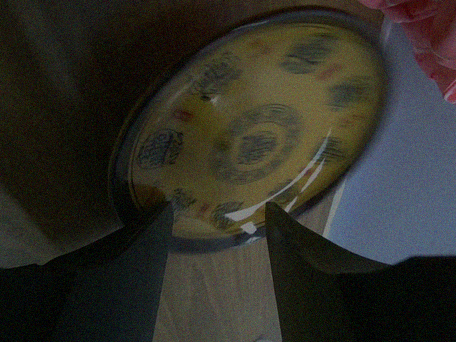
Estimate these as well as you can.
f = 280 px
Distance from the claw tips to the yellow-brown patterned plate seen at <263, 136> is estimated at 1.8 inches.
